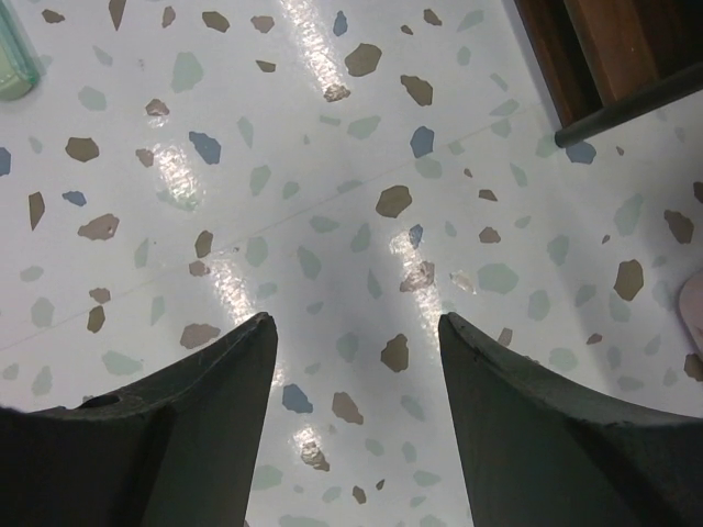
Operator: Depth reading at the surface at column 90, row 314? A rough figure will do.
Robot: 22 cm.
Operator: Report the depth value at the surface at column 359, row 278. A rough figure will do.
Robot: 22 cm.
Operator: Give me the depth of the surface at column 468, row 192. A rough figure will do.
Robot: 22 cm.
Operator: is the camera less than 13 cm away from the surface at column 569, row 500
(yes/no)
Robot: Yes.
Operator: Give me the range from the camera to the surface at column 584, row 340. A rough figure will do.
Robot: 23 cm.
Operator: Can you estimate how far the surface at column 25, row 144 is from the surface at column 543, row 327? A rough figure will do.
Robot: 28 cm.
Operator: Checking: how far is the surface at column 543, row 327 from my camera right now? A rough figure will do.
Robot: 22 cm.
